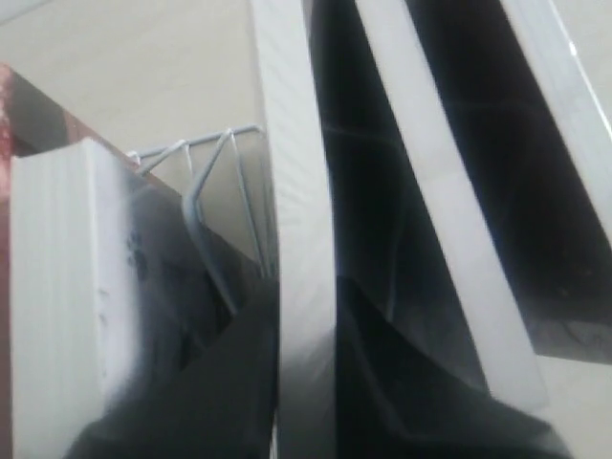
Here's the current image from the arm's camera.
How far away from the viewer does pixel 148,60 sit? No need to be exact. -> 34 cm
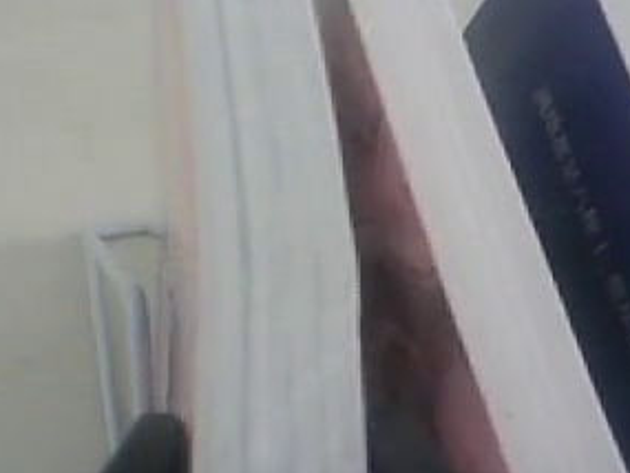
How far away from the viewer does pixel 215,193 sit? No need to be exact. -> 11 cm
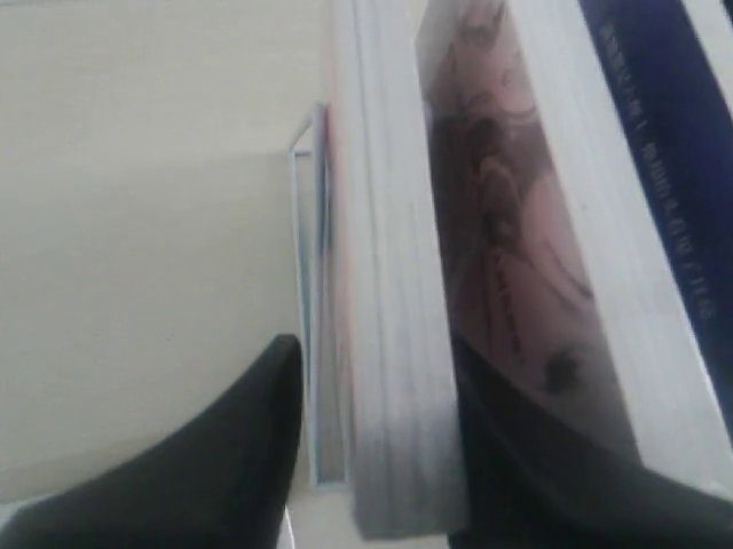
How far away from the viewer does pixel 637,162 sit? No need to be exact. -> 16 cm
